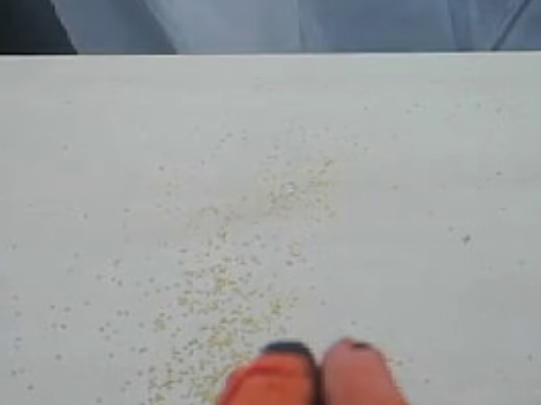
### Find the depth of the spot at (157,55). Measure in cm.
81.7 cm.

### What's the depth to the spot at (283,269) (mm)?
497 mm.

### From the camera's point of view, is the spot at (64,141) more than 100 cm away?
No.

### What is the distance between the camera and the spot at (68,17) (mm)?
923 mm.

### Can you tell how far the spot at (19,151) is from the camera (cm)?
61.9 cm.

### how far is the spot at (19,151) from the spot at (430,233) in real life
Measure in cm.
26.1 cm.

